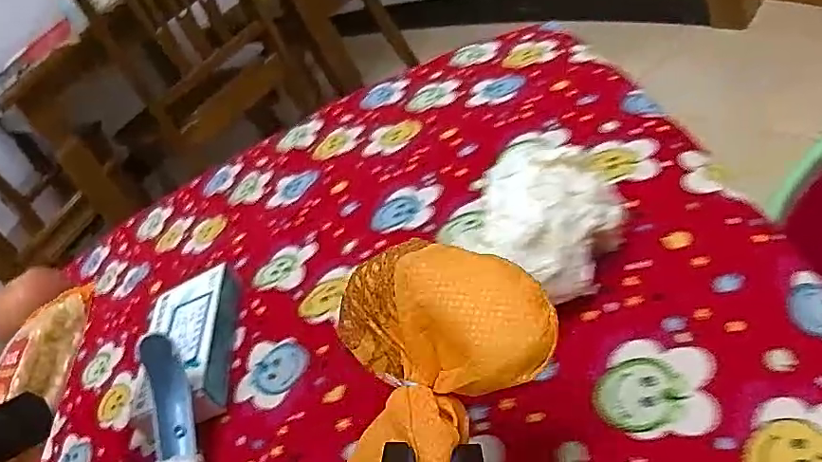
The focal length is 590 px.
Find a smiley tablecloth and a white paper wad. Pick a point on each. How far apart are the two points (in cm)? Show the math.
Smiley tablecloth: pixel (688, 419), depth ~ 16.6 cm
White paper wad: pixel (551, 220), depth ~ 19.2 cm
Offset in the image plane ~ 7.4 cm
Depth offset = 19.2 - 16.6 = 2.6 cm
Total distance = sqrt(offset in the image plane**2 + depth offset**2) = sqrt(7.4**2 + 2.6**2) = 7.8 cm
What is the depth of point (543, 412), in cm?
18.9
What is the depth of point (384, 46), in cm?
212.7
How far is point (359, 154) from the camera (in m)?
0.367
